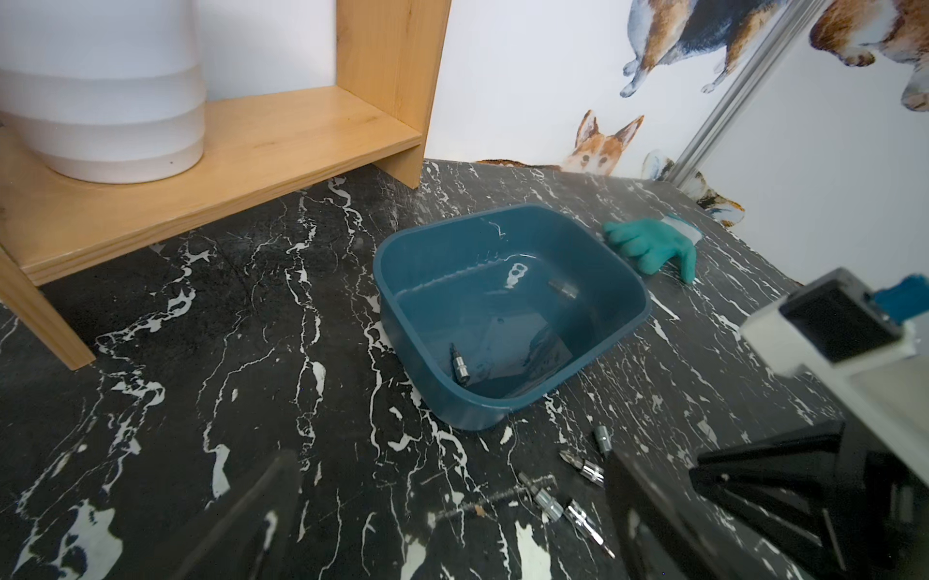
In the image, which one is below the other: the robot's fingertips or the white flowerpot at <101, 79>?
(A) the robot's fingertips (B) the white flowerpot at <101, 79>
A
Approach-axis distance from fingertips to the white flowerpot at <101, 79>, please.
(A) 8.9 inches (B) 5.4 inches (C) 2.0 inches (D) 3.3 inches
B
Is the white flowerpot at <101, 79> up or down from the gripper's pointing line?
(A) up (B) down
A
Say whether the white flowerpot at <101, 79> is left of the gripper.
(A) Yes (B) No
A
